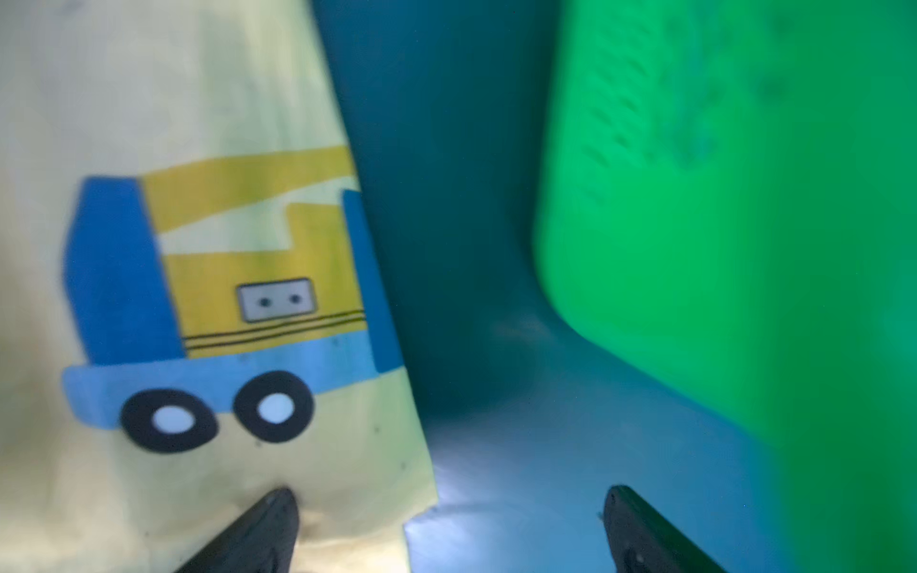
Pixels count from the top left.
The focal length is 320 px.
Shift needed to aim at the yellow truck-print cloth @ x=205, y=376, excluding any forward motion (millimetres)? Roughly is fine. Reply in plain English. Shift it 66 mm left and 32 mm up.
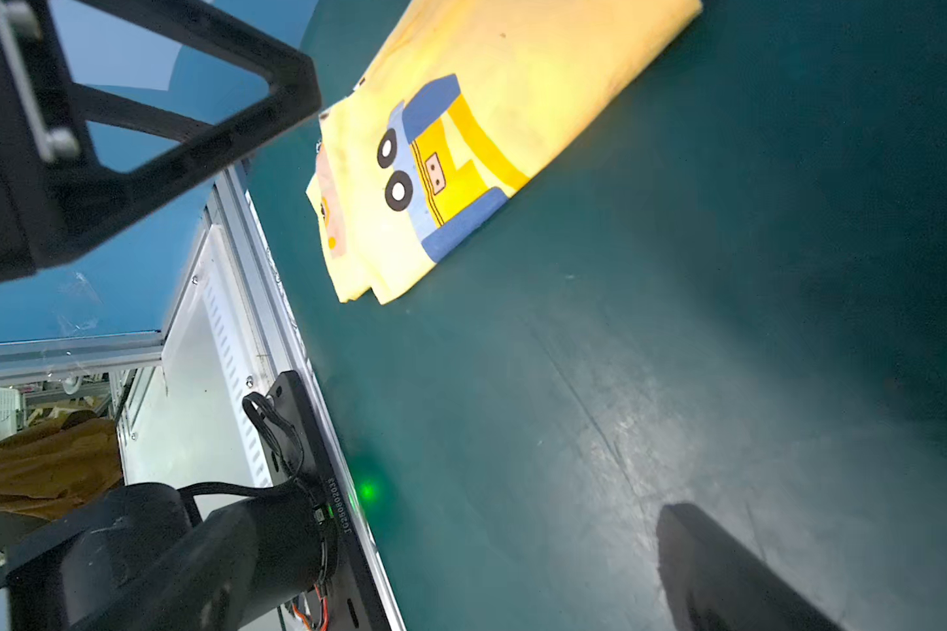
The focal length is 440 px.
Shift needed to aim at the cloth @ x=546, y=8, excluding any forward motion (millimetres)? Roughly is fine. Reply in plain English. Shift it 39 mm right and 105 mm up.
